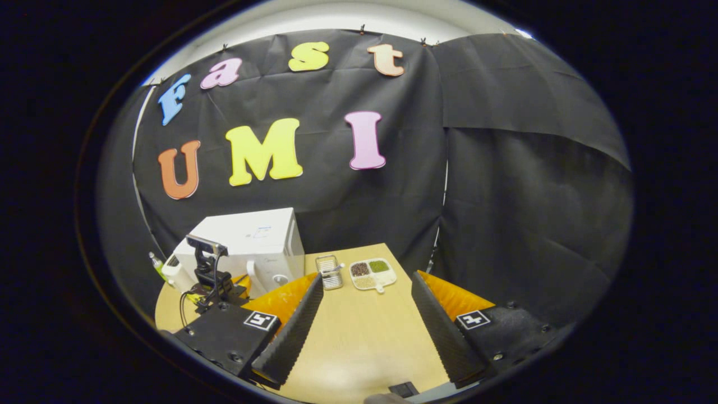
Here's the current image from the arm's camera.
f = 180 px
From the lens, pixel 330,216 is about 86 centimeters away.
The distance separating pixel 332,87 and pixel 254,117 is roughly 39 centimeters.
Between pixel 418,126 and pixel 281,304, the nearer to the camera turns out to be pixel 281,304.
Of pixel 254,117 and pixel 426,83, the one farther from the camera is pixel 426,83.
